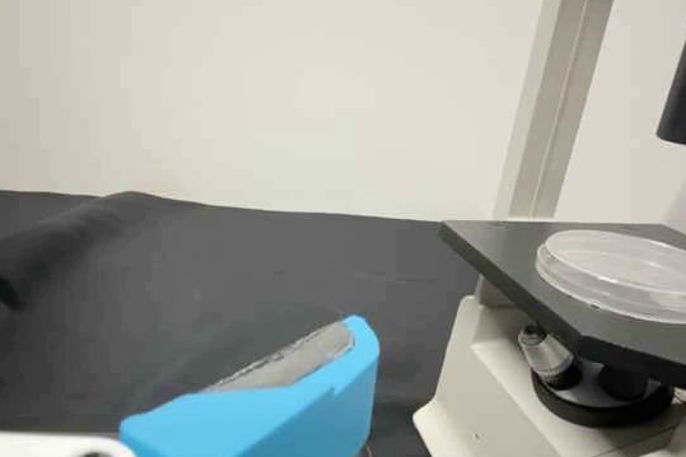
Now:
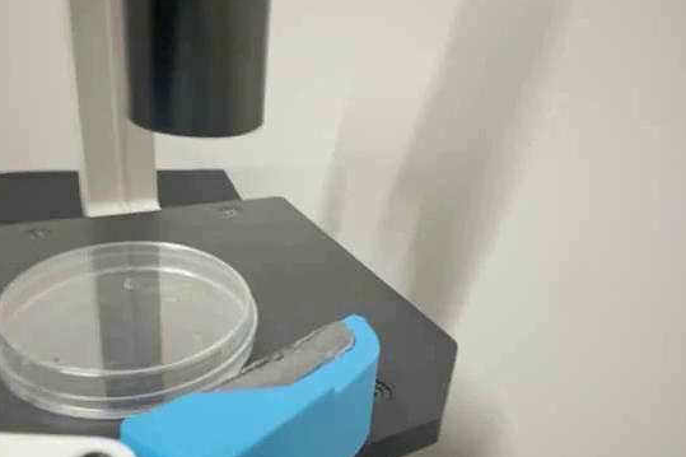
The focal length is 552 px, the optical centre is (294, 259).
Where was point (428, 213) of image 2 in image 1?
out of view
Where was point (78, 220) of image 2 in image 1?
[520, 221]
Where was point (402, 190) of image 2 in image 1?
out of view
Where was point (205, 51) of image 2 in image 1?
out of view
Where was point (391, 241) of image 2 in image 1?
out of view
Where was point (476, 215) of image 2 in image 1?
out of view
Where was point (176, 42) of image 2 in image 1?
out of view
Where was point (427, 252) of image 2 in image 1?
out of view
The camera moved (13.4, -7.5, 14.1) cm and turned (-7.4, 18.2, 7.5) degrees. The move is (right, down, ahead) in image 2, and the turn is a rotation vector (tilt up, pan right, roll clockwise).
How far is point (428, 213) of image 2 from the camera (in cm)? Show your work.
Match in image 1: out of view, so can't triangulate
Depth by eye ≈ 36.5 cm
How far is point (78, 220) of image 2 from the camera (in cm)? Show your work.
Match in image 1: (520, 221)
Lens distortion: small
With the camera's turn undone = (520, 221) rotated by (7.4, -18.2, -7.5) degrees = (325, 137)
Disparity in x = 325 - 78 = 247 px
Pixels from centre = 325 - 294 = 31 px
Depth = (focal length * move right - pixels from centre * move ahead) / disparity = (552 * 13.4 - 31 * 14.1) / 247 = (7396.8 - 437.1) / 247 = 6959.7 / 247 = 28.2 cm
